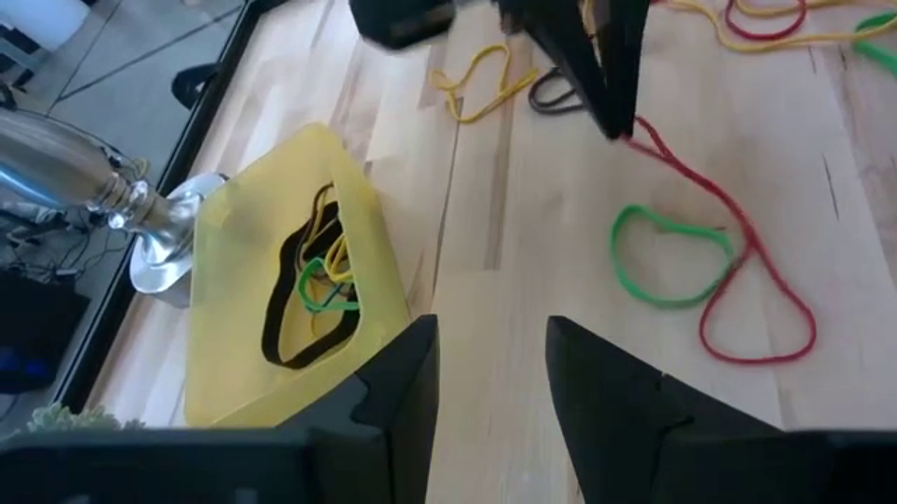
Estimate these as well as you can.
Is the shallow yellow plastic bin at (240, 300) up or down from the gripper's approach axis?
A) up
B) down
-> B
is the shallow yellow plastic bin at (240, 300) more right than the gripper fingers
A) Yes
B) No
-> B
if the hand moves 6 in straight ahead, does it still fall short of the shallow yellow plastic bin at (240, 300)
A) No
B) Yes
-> B
